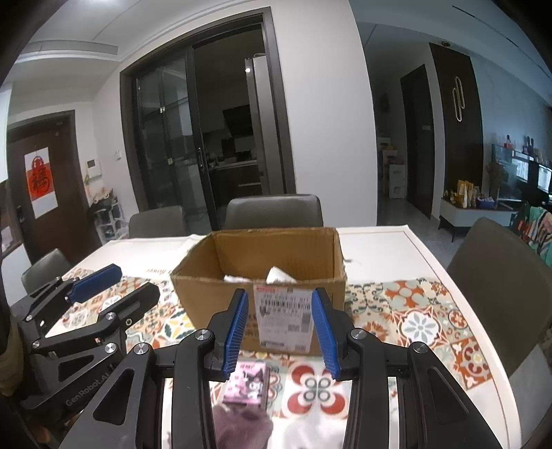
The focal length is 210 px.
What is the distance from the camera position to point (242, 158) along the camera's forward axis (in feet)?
11.60

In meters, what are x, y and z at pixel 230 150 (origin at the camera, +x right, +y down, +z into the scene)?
(-0.857, -1.548, 3.476)

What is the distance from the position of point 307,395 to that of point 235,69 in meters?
3.58

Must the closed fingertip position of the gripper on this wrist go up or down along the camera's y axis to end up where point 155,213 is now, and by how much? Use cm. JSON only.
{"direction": "up", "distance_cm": 15.1}

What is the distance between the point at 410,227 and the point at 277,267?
7.812 ft

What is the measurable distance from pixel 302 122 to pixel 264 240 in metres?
1.18

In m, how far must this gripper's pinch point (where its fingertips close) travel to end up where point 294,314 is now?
0.13

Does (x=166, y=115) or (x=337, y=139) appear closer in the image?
(x=337, y=139)

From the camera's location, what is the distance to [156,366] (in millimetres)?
61

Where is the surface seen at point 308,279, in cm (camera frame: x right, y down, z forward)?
(5.4, 7.6, 38.5)

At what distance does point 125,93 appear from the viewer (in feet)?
4.20

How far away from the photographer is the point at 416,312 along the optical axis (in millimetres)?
315

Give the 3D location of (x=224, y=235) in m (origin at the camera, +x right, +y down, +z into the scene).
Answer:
(-0.100, -0.005, 0.380)

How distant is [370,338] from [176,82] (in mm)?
2047

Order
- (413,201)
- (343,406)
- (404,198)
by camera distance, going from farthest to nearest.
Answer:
(404,198)
(413,201)
(343,406)

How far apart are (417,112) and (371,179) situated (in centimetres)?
204.5

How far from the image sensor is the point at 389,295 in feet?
1.23

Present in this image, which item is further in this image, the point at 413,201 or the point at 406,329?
the point at 413,201

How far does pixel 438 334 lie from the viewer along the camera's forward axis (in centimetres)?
25.7

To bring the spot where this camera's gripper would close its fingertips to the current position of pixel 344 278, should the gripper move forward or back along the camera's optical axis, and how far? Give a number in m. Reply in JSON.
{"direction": "forward", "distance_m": 0.085}

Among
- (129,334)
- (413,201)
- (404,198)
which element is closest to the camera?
(129,334)

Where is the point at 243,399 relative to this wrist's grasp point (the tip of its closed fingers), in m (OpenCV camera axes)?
(-0.046, 0.162, 0.076)

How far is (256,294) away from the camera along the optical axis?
0.781 ft

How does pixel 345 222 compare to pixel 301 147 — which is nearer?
pixel 301 147

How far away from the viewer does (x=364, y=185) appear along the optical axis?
1.36m

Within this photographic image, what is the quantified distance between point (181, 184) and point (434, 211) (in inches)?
112.93

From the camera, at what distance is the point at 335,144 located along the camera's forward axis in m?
1.27
